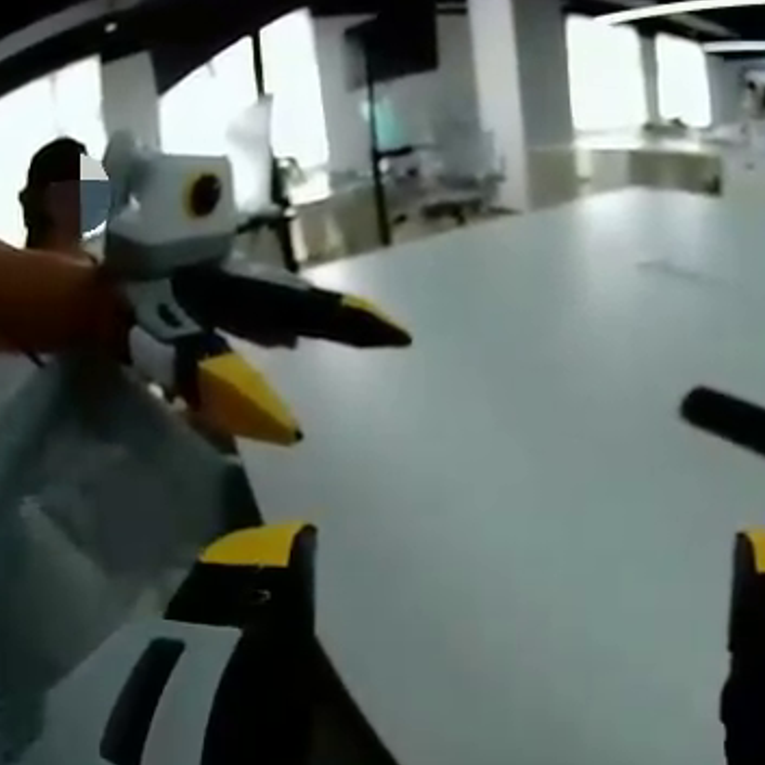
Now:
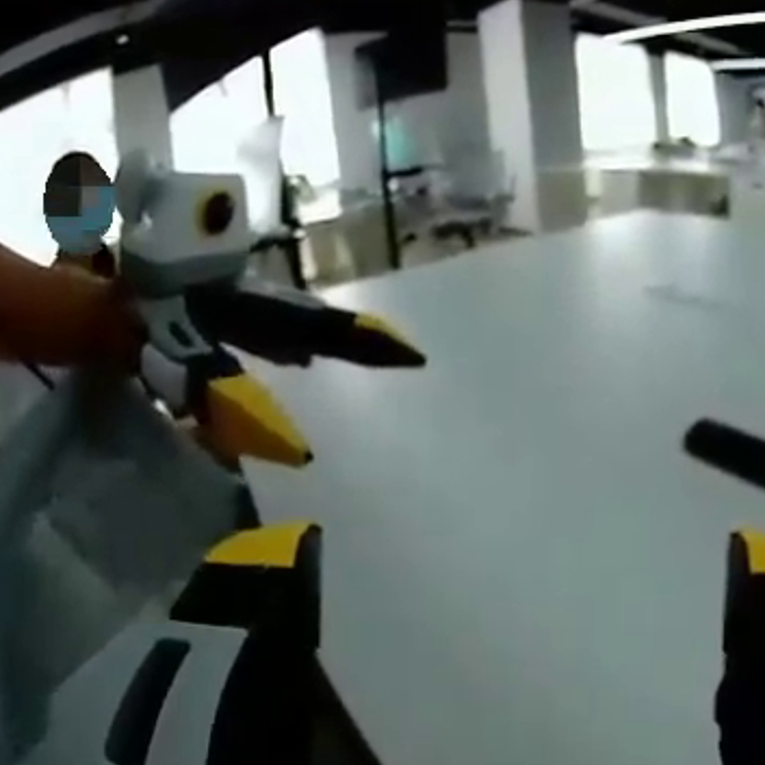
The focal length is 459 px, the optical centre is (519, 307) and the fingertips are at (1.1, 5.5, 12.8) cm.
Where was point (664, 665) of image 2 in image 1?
[667, 640]
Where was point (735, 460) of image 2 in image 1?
[732, 427]
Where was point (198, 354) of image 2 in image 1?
[185, 334]
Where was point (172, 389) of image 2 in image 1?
[161, 370]
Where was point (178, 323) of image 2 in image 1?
[166, 305]
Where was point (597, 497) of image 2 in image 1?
[593, 468]
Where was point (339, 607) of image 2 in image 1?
[335, 591]
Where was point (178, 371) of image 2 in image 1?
[167, 352]
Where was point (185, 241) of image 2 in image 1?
[172, 223]
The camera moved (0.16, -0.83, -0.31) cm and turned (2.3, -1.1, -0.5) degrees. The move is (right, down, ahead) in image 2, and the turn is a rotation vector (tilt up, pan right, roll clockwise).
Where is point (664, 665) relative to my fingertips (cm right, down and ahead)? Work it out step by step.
In image 1: (667, 640)
Lens distortion: too large to triangulate
Estimated depth ≈ 16.3 cm
Right of the camera ≈ 7.0 cm
Down from the camera ≈ 17.3 cm
From the fingertips = (right, down, depth) − fingertips = (7.0, 17.3, 16.3) − (1.1, 5.5, 12.8) = (5.9, 11.8, 3.5) cm
Between the fingers? no
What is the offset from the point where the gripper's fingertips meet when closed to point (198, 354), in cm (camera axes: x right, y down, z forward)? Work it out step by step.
In image 1: (185, 334)
Lens distortion: too large to triangulate
Estimated depth ≈ 16.3 cm
Right of the camera ≈ -13.9 cm
Down from the camera ≈ 2.0 cm
From the fingertips = (right, down, depth) − fingertips = (-13.9, 2.0, 16.3) − (1.1, 5.5, 12.8) = (-15.0, -3.5, 3.5) cm
Between the fingers? no
